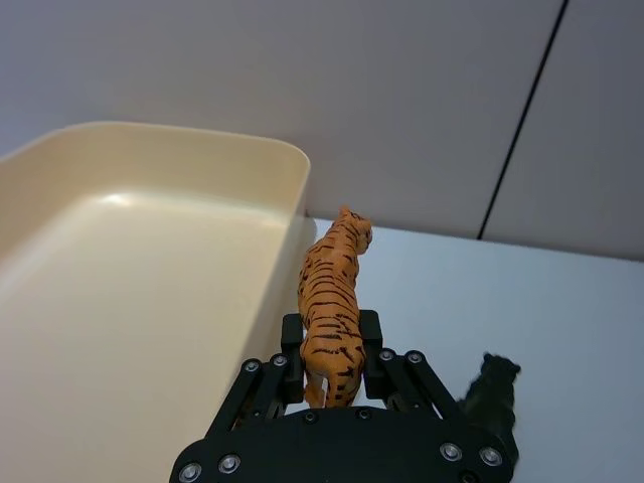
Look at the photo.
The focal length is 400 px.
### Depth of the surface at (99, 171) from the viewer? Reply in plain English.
The camera sees the surface at (99, 171) at a depth of 15.8 in.

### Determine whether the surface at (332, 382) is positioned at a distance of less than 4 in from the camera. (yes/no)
no

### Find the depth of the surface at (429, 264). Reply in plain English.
The surface at (429, 264) has a depth from the camera of 14.5 in.

